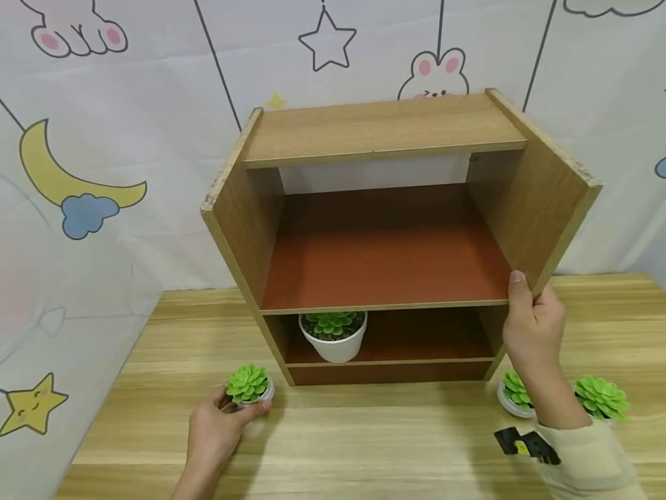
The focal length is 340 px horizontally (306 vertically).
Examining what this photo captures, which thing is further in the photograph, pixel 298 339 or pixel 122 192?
pixel 122 192

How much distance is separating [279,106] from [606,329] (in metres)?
0.666

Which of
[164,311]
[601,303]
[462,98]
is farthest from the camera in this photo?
[164,311]

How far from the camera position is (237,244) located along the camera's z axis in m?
0.337

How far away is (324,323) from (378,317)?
0.104m

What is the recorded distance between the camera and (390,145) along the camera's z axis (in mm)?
365

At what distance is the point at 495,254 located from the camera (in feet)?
1.422

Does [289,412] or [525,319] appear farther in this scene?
[289,412]

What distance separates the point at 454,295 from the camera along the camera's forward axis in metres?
0.392

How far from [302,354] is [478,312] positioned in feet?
0.912

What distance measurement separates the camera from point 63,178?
0.523 meters

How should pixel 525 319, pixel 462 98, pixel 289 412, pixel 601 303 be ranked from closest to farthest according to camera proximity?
pixel 525 319 < pixel 462 98 < pixel 289 412 < pixel 601 303

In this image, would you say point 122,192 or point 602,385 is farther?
point 122,192

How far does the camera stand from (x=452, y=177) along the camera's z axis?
0.543m

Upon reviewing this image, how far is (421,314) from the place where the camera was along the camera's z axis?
510 millimetres

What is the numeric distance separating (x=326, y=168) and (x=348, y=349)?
1.020 ft

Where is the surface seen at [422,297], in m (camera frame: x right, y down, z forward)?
(0.104, 0.061, 0.394)

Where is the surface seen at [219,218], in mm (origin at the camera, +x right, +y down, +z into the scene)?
(-100, -31, 300)

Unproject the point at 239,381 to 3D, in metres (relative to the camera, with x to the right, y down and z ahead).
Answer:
(-0.135, 0.212, 0.493)

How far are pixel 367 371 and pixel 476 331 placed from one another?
0.594 feet

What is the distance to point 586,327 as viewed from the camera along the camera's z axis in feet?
1.918

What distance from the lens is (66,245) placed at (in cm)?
53.0

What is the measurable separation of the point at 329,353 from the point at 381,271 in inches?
6.65
